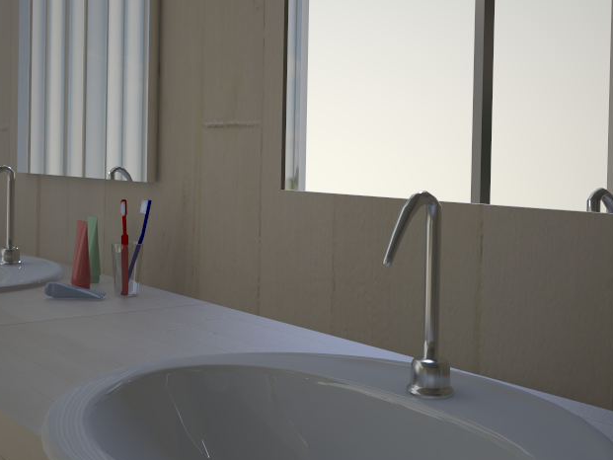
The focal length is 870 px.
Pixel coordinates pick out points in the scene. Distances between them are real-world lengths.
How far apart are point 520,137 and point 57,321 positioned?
2.45 ft

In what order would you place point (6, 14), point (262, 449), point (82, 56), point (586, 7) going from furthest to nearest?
point (6, 14)
point (82, 56)
point (262, 449)
point (586, 7)

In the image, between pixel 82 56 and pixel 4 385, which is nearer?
pixel 4 385

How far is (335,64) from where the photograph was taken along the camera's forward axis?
4.17ft

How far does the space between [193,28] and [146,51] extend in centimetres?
14

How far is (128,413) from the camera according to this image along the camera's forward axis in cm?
96

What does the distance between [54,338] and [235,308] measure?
35cm

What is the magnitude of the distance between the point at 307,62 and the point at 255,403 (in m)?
0.54

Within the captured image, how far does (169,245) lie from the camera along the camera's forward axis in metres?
1.64

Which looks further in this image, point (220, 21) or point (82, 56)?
point (82, 56)

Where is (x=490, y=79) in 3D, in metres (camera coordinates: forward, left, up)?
(1.06, -0.22, 0.18)

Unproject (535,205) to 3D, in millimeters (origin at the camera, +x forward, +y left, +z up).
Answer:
(1022, -262, 29)

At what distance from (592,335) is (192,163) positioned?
82 cm

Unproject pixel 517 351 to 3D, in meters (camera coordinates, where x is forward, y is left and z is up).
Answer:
(1.05, -0.24, -0.14)

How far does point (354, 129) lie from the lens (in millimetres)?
1245

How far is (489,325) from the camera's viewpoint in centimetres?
108

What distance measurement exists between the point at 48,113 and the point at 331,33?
957 mm

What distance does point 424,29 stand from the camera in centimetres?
114

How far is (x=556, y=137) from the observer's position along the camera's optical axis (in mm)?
996

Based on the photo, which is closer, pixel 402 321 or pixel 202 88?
pixel 402 321

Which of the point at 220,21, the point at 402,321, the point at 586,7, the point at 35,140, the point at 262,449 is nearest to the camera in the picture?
the point at 586,7

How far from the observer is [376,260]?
48.0 inches

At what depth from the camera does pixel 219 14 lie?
148cm
